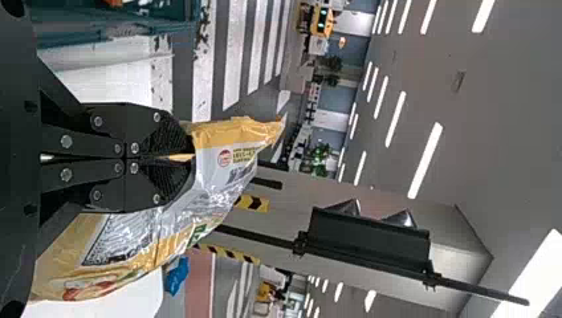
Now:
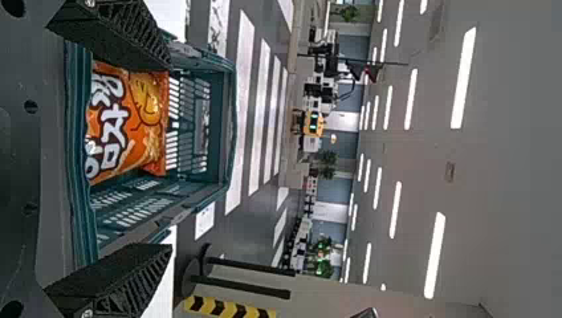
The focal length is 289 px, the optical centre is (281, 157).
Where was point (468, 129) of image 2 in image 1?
[491, 32]
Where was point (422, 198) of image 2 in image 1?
[423, 108]
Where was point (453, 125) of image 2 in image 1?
[475, 28]
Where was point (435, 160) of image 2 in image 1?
[445, 69]
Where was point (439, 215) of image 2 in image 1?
[437, 125]
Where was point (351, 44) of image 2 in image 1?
out of view
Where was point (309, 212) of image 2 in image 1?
[310, 119]
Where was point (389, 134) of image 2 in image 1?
[402, 39]
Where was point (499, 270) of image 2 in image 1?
[481, 177]
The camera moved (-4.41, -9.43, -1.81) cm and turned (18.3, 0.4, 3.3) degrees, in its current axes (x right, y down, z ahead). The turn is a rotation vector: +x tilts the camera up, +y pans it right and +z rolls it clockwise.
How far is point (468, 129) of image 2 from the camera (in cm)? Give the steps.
In image 1: (491, 32)
Lens distortion: small
With the camera's turn undone = (491, 32) rotated by (-18.3, -0.4, -3.3) degrees = (466, 121)
Shift in y = 121 - 129 = -8 px, too small to triangulate
Estimated depth: about 342.1 cm
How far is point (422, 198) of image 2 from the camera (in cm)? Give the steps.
In image 1: (423, 108)
Lens distortion: small
With the camera's turn undone = (423, 108) rotated by (-18.3, -0.4, -3.3) degrees = (419, 193)
Shift in y = 193 - 198 = -5 px, too small to triangulate
Estimated depth: about 470.4 cm
